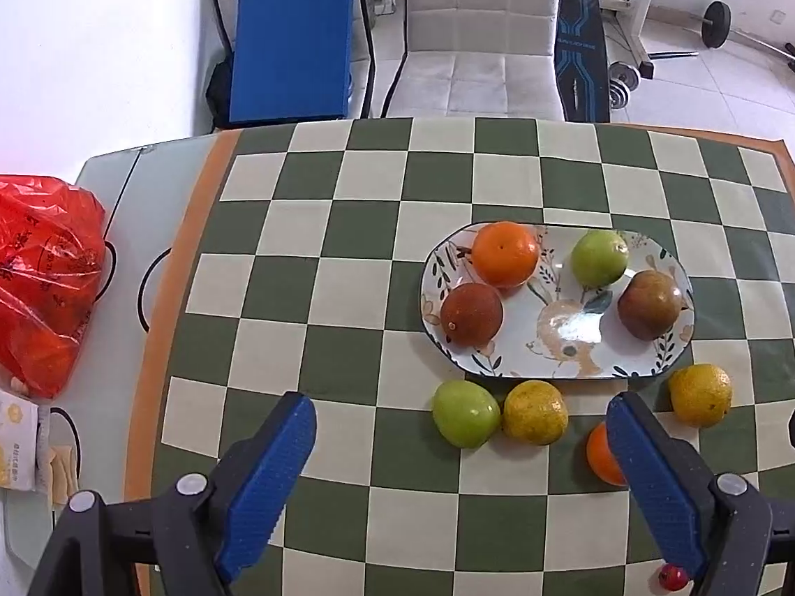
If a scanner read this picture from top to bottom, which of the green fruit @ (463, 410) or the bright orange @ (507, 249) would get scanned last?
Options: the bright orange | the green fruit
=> the green fruit
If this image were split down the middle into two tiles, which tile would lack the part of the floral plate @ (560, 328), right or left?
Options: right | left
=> left
